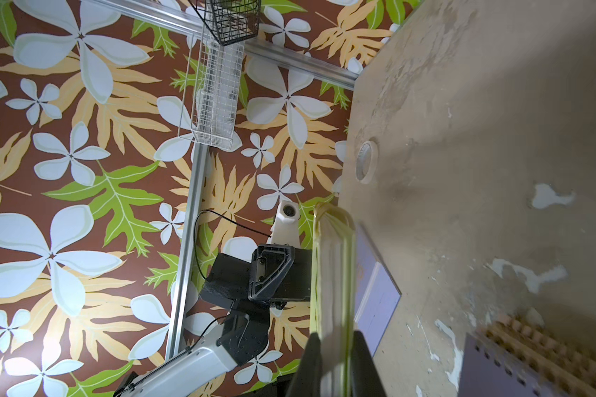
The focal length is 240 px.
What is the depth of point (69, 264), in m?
0.59
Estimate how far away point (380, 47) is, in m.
0.62
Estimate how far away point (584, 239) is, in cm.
17.8
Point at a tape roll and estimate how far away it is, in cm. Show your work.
Pixel: (366, 157)
Edge pixels: (363, 183), (369, 141)
Span in pixels = √((369 - 363)² + (183 - 141)²) = 42 px
Actual span ≈ 9.2 cm
Distance from the camera = focal length · actual span / span in pixels = 240 · 9.2 / 42 = 52.6 cm
